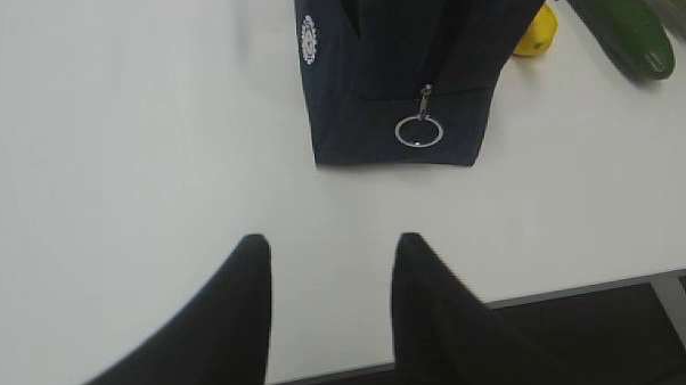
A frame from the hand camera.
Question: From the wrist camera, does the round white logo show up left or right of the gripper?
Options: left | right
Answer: left

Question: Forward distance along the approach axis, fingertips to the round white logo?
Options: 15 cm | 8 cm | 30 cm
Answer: 30 cm

